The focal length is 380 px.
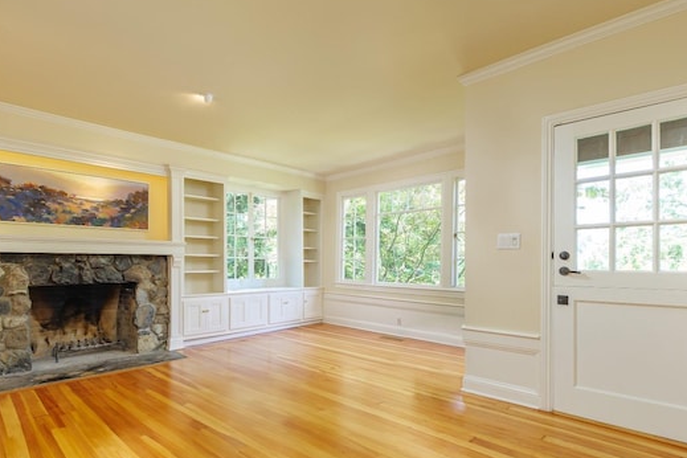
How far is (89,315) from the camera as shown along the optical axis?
481cm

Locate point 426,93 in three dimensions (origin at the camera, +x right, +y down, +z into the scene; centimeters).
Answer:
(79, -129, 375)

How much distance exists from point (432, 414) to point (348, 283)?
3.93 m

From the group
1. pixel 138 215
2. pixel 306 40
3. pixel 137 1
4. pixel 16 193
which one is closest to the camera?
pixel 137 1

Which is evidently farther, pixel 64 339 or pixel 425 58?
pixel 64 339

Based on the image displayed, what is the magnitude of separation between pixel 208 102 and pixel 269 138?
1293mm

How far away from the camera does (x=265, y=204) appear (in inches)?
266

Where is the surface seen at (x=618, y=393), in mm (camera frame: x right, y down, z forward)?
(1850, 1113, 2627)

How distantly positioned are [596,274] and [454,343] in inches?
109

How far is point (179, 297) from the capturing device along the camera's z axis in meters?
5.01

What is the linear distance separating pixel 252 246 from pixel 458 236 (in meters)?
3.31

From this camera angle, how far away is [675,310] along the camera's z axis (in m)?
2.47

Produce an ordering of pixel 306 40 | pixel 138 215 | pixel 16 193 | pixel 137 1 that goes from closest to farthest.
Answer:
1. pixel 137 1
2. pixel 306 40
3. pixel 16 193
4. pixel 138 215

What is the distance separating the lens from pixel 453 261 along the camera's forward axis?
5432 mm

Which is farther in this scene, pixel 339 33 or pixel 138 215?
pixel 138 215

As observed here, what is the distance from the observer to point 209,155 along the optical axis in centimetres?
556

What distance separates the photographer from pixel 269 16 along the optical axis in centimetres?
253

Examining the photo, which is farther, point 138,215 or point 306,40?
point 138,215

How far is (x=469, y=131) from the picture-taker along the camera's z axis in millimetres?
3459

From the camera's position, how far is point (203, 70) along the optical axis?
10.6 feet

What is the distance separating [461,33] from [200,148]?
391cm

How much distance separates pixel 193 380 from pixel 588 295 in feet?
11.3

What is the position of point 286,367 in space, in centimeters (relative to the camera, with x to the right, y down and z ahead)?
(-62, 150, 408)
